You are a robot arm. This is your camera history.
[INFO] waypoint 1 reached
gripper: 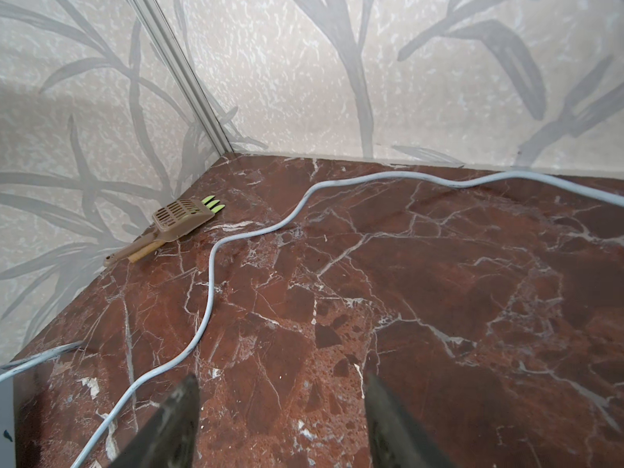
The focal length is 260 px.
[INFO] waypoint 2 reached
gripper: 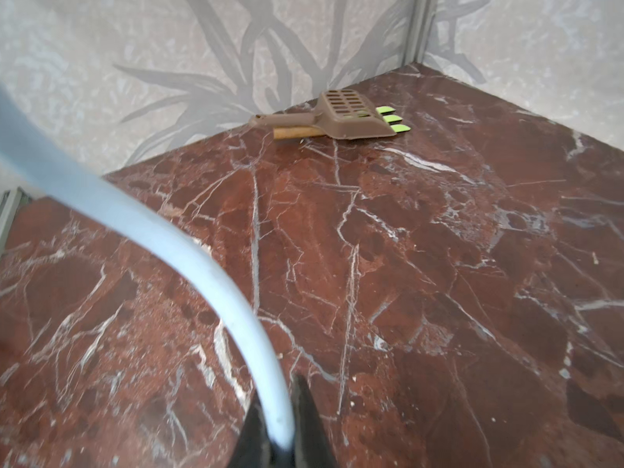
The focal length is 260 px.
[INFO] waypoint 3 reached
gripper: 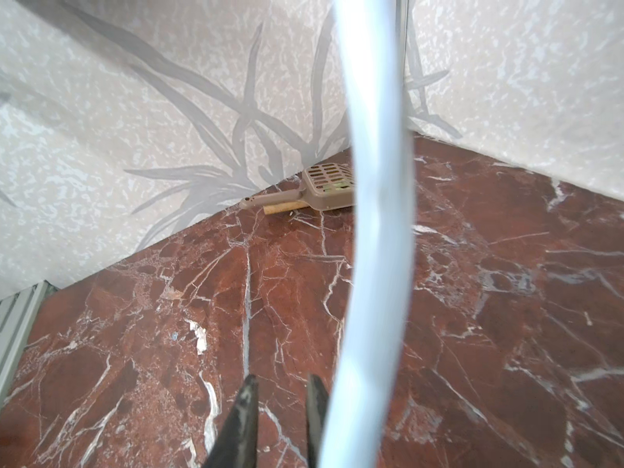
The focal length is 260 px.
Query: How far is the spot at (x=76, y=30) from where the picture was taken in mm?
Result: 295
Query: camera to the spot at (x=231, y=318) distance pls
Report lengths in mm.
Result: 297
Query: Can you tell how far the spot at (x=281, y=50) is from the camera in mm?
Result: 430
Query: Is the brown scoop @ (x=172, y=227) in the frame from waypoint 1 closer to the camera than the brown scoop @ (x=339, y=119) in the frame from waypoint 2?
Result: no
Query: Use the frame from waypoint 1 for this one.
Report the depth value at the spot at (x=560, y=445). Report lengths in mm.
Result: 189
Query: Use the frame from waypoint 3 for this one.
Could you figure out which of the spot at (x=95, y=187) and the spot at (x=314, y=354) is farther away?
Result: spot at (x=95, y=187)
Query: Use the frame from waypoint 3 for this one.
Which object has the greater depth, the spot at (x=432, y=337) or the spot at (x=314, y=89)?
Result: spot at (x=314, y=89)
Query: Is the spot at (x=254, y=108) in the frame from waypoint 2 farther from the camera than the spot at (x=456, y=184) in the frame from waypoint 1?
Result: yes
